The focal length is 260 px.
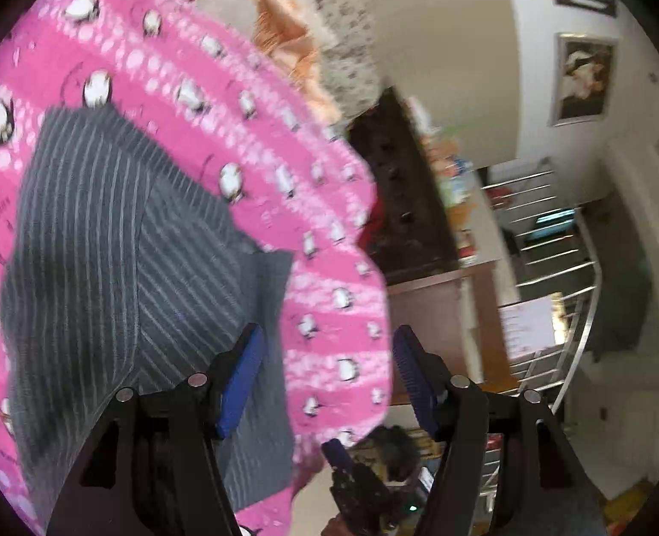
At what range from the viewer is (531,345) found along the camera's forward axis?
132.8cm

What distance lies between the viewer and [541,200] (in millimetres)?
1803

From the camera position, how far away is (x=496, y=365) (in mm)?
618

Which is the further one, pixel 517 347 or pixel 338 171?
pixel 517 347

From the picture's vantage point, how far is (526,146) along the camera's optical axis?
1533 millimetres

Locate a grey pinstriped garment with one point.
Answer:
(101, 253)

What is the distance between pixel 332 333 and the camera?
0.464 m

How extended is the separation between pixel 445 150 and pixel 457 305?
989 millimetres

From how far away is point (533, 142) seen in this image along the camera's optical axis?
1.475 metres

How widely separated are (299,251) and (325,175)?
0.182 meters

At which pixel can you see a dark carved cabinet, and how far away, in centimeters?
(400, 184), 99.8 centimeters

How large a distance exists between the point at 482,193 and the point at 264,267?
6.703ft

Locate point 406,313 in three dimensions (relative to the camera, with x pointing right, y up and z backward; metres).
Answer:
(0.233, -0.138, -0.763)

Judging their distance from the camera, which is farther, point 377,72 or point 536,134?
point 536,134

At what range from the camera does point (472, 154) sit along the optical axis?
169.0 centimetres

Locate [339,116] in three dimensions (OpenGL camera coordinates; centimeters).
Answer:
(2.9, 44.8, -68.8)

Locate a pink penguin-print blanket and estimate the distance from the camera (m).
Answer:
[255,128], 0.325 m

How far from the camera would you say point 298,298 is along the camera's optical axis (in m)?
0.407

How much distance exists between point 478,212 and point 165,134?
2.049m

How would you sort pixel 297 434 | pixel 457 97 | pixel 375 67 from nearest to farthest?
pixel 297 434 < pixel 375 67 < pixel 457 97

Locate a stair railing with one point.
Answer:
[595, 275]
